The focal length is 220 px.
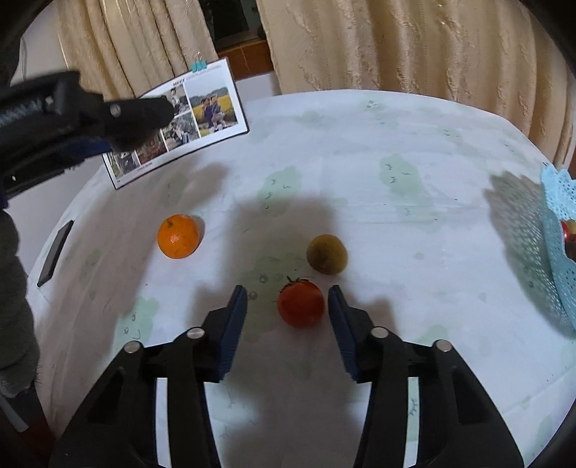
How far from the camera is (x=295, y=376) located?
107 mm

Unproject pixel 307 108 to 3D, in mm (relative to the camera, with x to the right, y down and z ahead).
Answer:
(40, -232, 353)

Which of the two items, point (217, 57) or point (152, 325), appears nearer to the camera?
point (152, 325)

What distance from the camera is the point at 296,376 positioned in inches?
4.19

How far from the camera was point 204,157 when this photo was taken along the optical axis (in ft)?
1.020

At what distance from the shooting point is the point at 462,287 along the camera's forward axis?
0.111 meters

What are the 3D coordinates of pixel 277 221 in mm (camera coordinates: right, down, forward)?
(-7, -12, 188)

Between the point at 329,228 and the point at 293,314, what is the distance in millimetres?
79

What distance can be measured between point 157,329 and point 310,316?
11.9 cm

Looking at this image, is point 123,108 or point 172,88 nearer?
point 123,108

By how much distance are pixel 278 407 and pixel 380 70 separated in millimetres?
752

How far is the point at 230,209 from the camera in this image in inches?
8.33

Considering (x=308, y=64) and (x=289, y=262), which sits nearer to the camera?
(x=289, y=262)

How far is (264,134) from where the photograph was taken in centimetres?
31.6

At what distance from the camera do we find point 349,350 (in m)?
0.075

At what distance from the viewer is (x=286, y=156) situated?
10.08 inches

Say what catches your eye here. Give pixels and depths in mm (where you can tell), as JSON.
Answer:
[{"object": "dark flat slab", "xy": [55, 252]}, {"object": "collage board", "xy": [201, 118], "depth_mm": 314}, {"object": "red tomato", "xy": [300, 303], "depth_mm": 116}, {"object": "greenish-brown kiwi-like fruit", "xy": [327, 253], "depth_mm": 134}, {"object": "basket", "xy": [558, 273]}]

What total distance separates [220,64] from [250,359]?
0.396m
